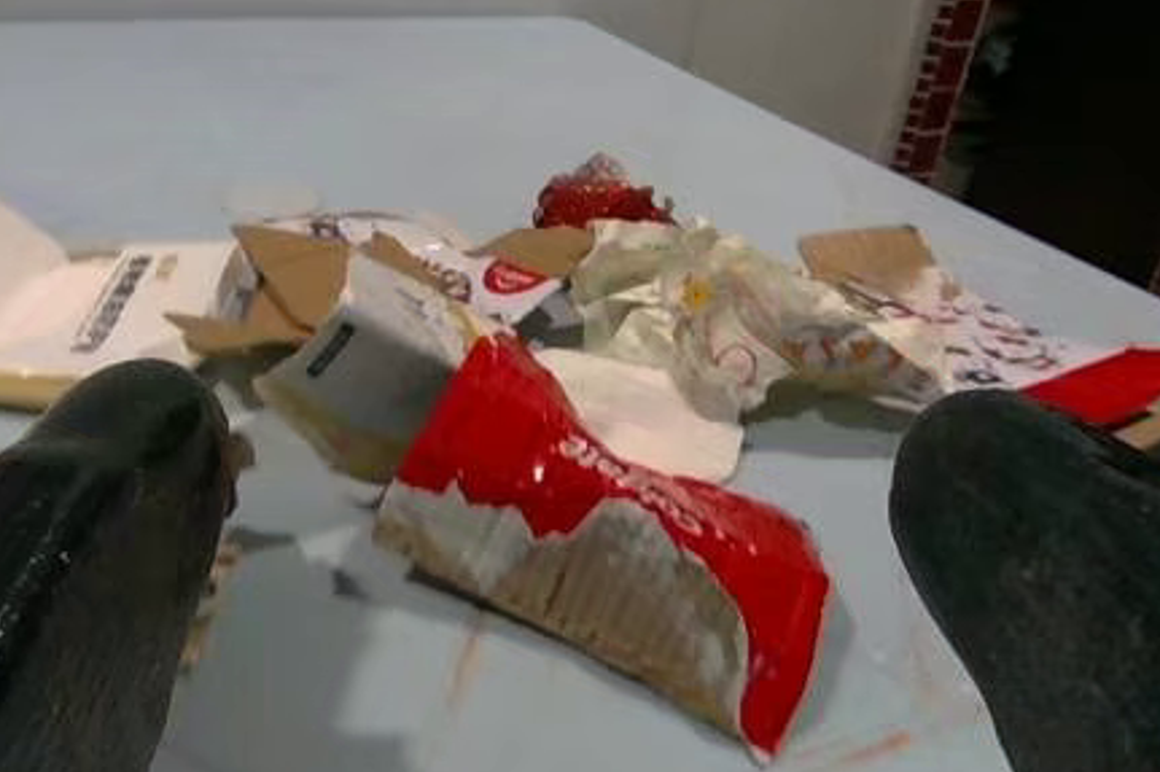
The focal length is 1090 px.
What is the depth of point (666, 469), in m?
0.335
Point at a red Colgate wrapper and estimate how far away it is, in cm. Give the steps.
Pixel: (679, 579)
Edge pixels: (423, 428), (811, 661)
Apparent size = sqrt((811 - 423)**2 + (661 - 428)**2) = 453 px
Actual size ~ 11.2 cm
Distance = focal length * actual size / apparent size = 1090 * 11.2 / 453 = 26.9 cm
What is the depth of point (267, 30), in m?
0.864
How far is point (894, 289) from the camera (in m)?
0.477
